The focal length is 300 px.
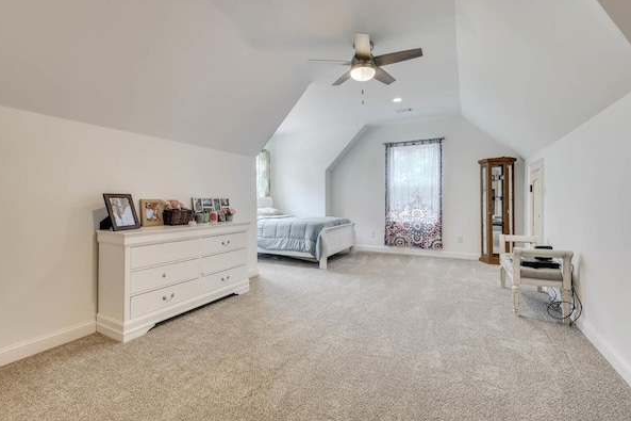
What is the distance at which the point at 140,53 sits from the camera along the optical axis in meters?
2.22

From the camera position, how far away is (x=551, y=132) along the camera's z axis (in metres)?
3.12

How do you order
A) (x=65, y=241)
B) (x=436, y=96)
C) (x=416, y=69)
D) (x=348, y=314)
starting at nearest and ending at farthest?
(x=65, y=241), (x=348, y=314), (x=416, y=69), (x=436, y=96)

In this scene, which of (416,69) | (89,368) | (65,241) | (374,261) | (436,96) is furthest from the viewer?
(374,261)

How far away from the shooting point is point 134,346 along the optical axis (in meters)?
2.20

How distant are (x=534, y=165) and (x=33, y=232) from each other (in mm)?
5521

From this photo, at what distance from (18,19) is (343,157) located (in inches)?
216

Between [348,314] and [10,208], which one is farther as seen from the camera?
[348,314]

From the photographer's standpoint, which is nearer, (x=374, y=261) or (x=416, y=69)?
(x=416, y=69)

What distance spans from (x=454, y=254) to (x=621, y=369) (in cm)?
385

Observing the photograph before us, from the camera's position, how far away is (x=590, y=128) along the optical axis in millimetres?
2384

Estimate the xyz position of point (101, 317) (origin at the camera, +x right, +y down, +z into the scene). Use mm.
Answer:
(-1762, 874, 2417)

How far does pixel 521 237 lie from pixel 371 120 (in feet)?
10.9

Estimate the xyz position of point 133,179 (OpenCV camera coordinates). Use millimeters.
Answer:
(-1708, -291, 2738)

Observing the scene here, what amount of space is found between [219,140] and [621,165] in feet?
11.7

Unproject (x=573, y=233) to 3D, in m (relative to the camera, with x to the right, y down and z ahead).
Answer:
(2.33, 0.21, 2.75)

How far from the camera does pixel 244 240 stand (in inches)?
137

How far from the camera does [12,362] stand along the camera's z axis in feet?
6.47

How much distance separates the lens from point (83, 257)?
238cm

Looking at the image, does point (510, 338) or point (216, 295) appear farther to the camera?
point (216, 295)

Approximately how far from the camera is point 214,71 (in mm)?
2774

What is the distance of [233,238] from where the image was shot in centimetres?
333

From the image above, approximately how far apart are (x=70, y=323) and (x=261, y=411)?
183cm
